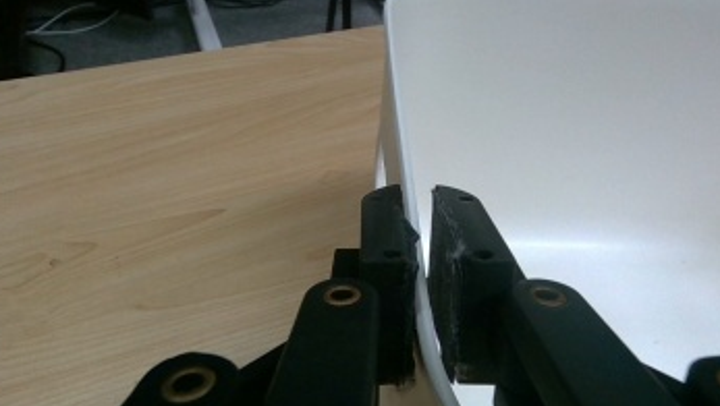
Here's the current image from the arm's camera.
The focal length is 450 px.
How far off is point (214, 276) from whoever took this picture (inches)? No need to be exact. 10 inches
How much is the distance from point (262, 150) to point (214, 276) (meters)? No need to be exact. 0.11 meters
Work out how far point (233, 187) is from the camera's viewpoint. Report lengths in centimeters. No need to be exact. 29 centimeters
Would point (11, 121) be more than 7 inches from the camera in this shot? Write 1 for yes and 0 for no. 1
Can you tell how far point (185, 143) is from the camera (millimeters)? 322 millimeters
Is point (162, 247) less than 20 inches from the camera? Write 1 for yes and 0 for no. 1
